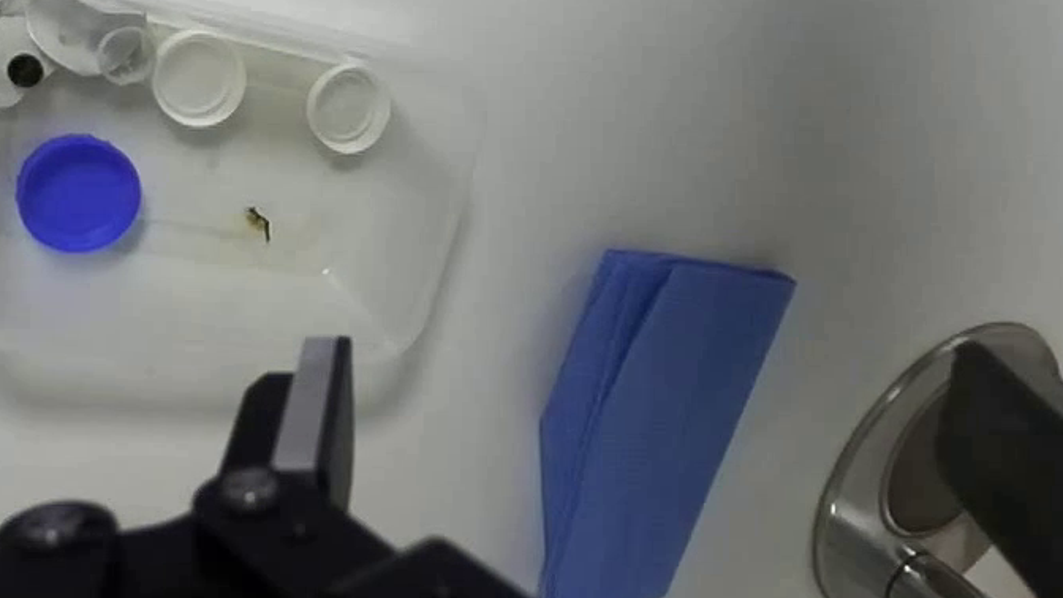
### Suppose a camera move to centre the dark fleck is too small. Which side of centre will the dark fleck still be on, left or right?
left

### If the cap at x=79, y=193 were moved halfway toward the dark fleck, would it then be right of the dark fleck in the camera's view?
no

